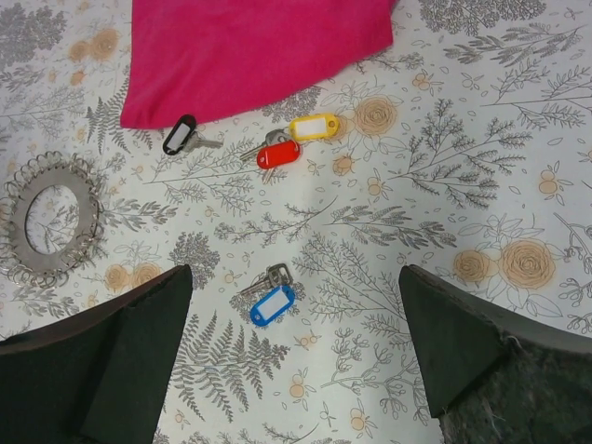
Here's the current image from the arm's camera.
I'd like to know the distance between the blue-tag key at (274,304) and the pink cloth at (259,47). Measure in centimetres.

26.0 centimetres.

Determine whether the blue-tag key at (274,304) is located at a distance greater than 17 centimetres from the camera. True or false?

True.

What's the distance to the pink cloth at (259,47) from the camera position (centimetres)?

37.5 centimetres.

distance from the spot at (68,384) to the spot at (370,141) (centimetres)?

31.4 centimetres.

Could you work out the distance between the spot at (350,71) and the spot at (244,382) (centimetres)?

31.6 centimetres.

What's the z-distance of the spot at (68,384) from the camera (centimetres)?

7.0 centimetres.

